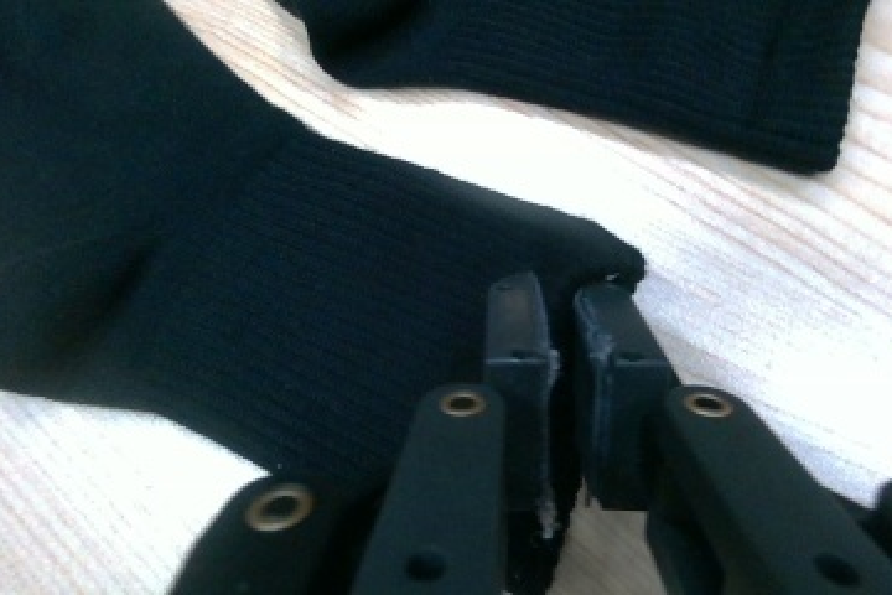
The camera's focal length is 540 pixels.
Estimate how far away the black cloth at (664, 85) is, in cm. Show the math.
True size: about 12.2 cm
Endpoints: (355, 85), (851, 85)
Size in the image = 851 - 355 = 496 px
Depth = focal length * true size / size in the image = 540 * 12.2 / 496 = 13.3 cm
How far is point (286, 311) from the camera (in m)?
0.100
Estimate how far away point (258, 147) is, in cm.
12.6
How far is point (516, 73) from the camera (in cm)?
13.8
